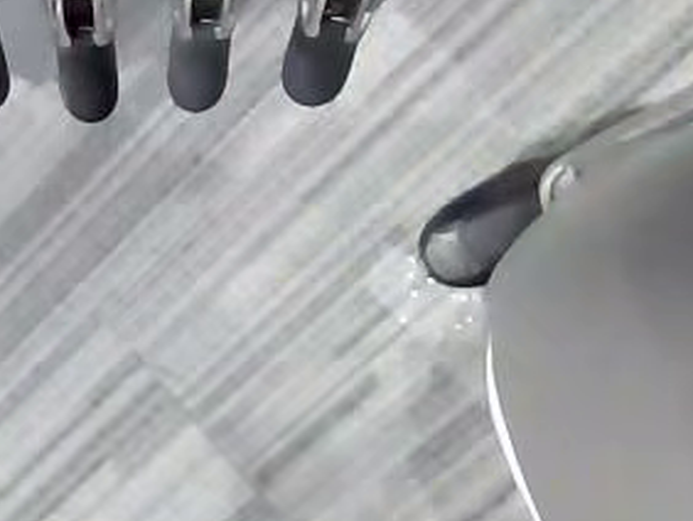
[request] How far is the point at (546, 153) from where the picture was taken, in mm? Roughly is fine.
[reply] About 533 mm.
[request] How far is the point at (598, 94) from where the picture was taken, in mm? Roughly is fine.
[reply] About 526 mm.
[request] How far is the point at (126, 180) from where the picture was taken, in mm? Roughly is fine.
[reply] About 555 mm.
